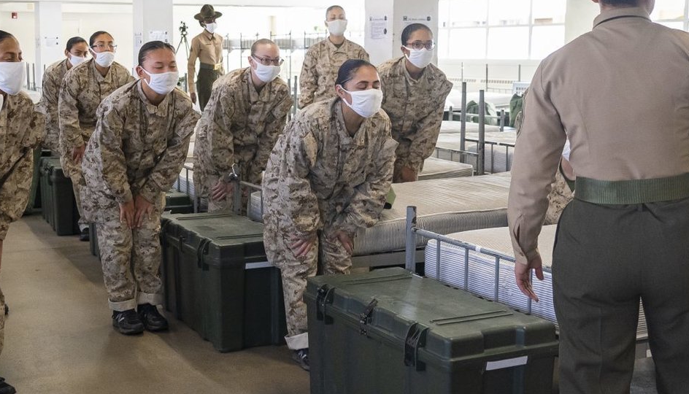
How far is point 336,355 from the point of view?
4.11 metres

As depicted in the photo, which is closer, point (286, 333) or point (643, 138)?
point (643, 138)

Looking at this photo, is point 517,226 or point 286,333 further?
point 286,333

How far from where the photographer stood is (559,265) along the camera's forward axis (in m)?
2.89

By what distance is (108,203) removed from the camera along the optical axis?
5434mm

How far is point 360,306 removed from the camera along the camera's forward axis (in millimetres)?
3857

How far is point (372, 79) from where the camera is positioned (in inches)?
185

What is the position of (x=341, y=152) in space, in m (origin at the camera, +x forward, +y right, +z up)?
(4.83, -0.02, 0.22)

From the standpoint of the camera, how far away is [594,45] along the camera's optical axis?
2.86 meters

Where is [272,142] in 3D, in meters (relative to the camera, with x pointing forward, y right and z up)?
(6.58, -0.49, 0.37)

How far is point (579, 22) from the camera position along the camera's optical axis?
709 inches

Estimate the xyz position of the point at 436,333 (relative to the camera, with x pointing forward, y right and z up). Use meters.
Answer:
(3.42, 0.32, -0.48)

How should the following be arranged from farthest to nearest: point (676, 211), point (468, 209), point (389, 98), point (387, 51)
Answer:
1. point (387, 51)
2. point (389, 98)
3. point (468, 209)
4. point (676, 211)

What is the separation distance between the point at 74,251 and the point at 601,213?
19.4 ft

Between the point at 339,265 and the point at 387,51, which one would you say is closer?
the point at 339,265

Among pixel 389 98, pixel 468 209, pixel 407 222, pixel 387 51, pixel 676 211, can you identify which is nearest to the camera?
pixel 676 211

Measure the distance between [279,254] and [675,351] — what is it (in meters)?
2.44

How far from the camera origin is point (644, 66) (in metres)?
2.82

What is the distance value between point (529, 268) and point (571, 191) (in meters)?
3.07

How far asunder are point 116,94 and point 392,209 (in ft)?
5.54

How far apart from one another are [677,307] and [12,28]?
24.7m

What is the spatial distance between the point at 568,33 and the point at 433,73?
468 inches

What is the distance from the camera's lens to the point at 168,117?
5.50 meters
